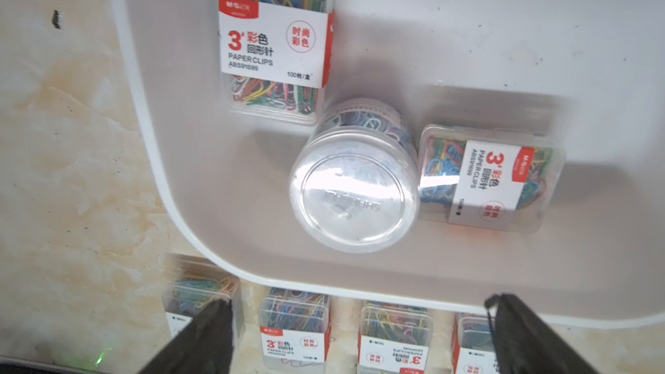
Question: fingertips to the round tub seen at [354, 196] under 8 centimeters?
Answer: Yes

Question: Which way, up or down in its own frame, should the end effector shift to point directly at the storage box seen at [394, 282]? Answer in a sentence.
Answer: In the gripper's own frame, the vertical direction toward the storage box seen at [394, 282] is down.

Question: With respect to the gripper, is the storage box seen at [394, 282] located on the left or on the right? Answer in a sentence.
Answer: Compared with the jaws, the storage box seen at [394, 282] is off to the right.

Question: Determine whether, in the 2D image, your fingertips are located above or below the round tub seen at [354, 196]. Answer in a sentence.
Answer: The fingertips appear below the round tub seen at [354, 196] in the 2D image.

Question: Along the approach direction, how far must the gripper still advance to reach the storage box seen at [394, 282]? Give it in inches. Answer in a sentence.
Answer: The remaining forward travel before the fingers are even with the storage box seen at [394, 282] is 2.0 inches.

